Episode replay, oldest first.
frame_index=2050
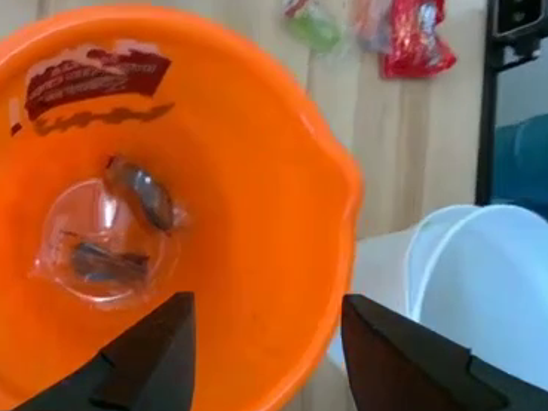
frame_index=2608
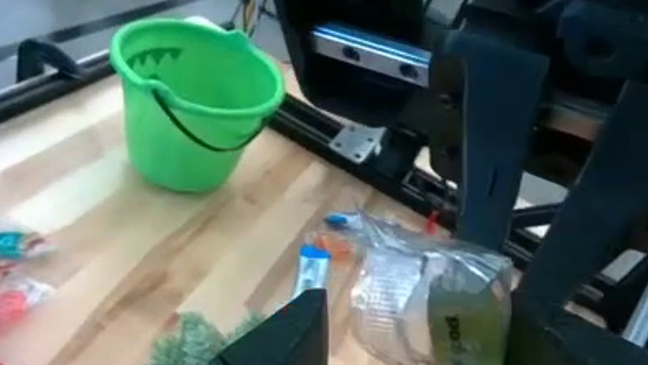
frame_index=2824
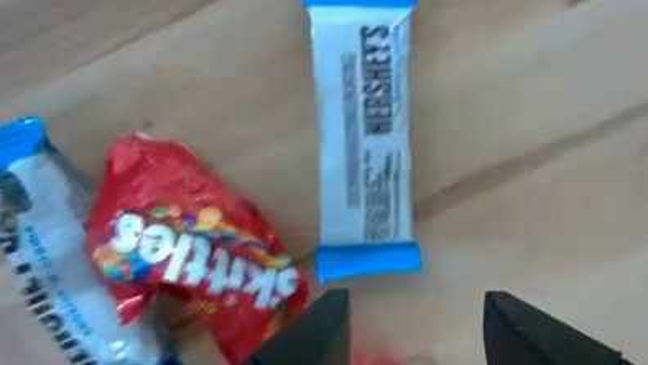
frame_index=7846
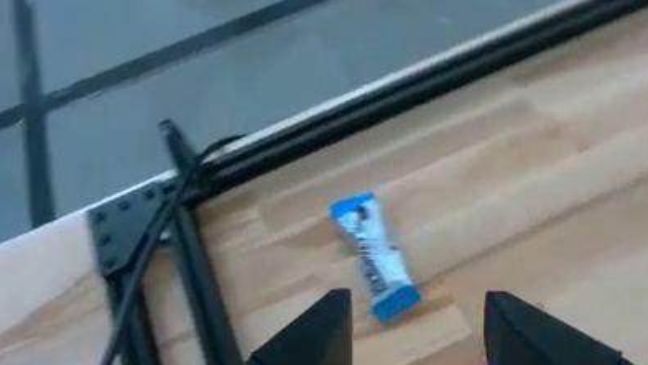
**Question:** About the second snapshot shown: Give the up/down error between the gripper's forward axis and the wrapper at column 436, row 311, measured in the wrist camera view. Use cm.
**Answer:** 0.4 cm up in the tool frame.

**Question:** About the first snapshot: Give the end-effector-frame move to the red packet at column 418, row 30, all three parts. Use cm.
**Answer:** Approximately 14.3 cm to the right, 7.5 cm up and 32.3 cm forward.

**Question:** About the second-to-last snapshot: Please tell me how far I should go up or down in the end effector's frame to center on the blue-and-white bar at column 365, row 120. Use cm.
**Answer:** That's 3.0 cm up, gripper frame.

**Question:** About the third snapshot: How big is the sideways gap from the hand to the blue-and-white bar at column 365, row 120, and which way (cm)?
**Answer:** Roughly 1.2 cm to the left for the blue-and-white bar at column 365, row 120.

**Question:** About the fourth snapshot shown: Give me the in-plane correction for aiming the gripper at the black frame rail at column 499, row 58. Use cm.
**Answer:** 9.3 cm to the right and 3.2 cm up, roughly.

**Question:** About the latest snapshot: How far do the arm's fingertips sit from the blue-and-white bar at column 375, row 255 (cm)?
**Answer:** 25.6 cm away.

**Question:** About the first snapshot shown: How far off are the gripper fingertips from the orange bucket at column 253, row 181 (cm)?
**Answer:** The fingertips are 14.7 cm from the orange bucket at column 253, row 181.

